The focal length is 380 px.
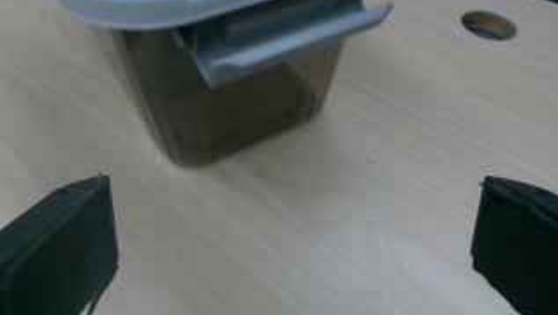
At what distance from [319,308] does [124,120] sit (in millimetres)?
187

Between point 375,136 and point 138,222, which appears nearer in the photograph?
point 138,222

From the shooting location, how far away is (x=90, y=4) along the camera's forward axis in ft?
0.465

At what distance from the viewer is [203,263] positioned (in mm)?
209

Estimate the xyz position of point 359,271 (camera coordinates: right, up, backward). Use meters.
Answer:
(0.044, -0.063, -0.212)

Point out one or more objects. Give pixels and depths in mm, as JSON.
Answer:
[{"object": "box", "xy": [238, 99], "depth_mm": 216}]

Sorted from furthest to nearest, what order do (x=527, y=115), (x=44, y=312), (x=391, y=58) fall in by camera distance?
(x=391, y=58) > (x=527, y=115) > (x=44, y=312)

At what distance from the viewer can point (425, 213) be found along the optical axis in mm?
237

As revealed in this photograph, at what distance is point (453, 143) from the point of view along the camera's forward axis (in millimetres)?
275

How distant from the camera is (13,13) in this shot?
35.3cm

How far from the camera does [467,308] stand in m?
0.202

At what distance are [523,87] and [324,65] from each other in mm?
184

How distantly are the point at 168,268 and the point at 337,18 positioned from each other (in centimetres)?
15.5

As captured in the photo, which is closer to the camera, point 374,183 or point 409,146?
point 374,183

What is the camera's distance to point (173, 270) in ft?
0.675

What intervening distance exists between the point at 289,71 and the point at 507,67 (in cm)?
21.7

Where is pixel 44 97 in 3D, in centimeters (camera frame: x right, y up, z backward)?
(-18.1, 4.6, -28.6)

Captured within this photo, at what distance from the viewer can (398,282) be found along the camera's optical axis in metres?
0.209
